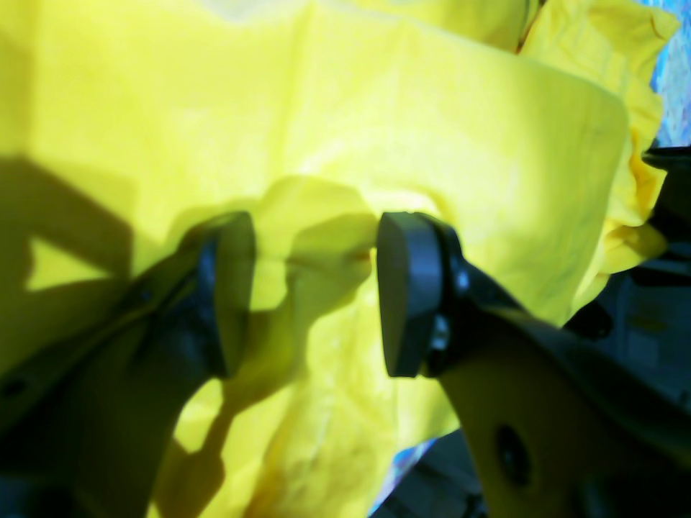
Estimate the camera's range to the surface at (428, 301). 3.3 inches or so.
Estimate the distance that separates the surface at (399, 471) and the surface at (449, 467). Around 1.5 inches, point to point.
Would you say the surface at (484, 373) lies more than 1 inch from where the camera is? yep
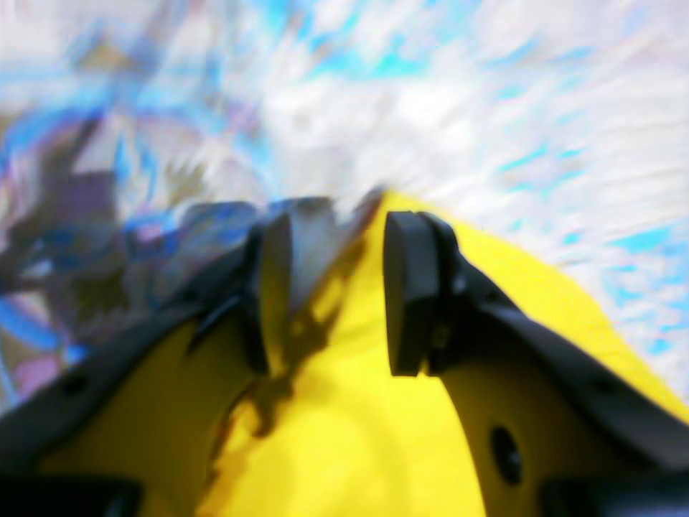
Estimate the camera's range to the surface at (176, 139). 5.0 inches or so.
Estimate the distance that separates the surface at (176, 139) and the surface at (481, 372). Around 4.5 inches, point to point.
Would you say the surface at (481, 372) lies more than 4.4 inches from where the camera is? nope
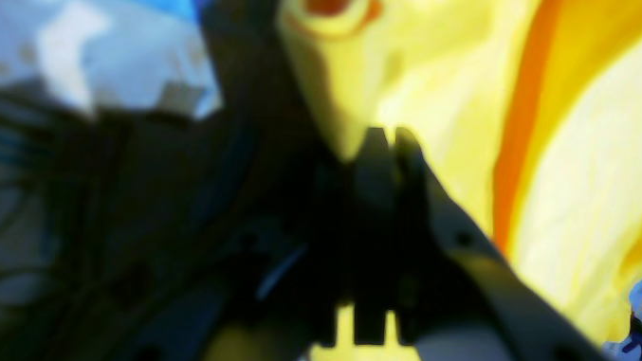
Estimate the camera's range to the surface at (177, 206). 3.7 inches or so.
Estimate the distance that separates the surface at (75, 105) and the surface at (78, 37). Around 0.4 inches, point to point.
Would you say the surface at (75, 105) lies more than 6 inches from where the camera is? nope
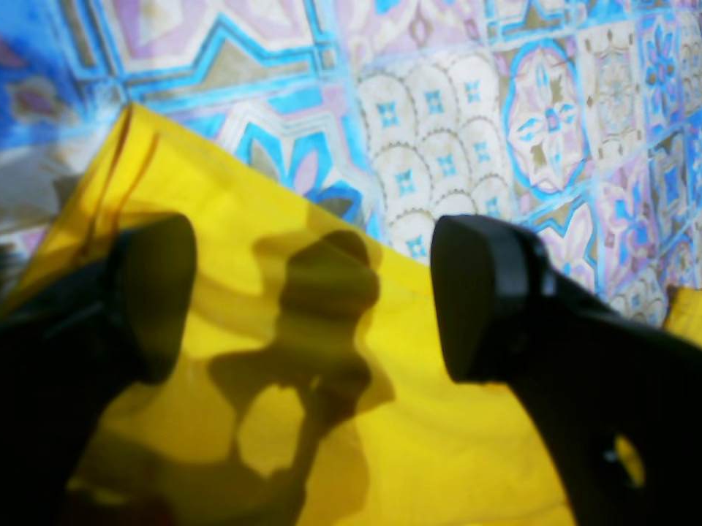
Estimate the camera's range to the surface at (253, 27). 5.0 inches or so.
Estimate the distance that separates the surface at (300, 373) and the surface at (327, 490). Around 1.7 inches, point to point.
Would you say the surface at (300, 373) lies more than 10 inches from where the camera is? nope
